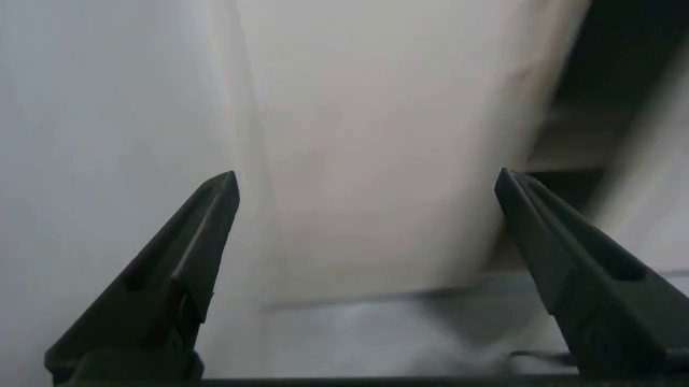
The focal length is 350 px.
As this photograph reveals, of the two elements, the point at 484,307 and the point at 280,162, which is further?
the point at 484,307

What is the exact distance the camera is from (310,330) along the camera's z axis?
71.5 cm

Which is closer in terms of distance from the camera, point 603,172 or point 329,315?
point 603,172

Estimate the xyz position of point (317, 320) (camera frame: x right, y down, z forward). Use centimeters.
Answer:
(-5.5, 25.7, 72.8)

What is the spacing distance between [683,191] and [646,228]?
0.081 meters

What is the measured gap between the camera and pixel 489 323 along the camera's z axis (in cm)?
72.7

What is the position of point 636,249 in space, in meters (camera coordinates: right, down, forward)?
(0.530, 0.096, 0.629)

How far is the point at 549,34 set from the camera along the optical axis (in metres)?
0.402

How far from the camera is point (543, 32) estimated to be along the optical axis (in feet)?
1.319

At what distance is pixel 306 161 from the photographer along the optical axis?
0.525 m

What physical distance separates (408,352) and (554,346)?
304 mm

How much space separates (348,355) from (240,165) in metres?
0.430

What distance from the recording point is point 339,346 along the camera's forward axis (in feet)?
2.296

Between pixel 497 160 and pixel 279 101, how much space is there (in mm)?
328

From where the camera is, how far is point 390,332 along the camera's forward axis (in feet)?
2.359

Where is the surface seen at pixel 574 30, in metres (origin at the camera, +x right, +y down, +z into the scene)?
(0.264, -0.191, 0.398)

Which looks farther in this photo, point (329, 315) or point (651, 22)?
point (329, 315)

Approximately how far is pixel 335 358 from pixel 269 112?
1.602ft

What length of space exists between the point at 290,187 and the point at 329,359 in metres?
0.362

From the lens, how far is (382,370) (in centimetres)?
69.7

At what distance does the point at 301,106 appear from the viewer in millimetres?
467
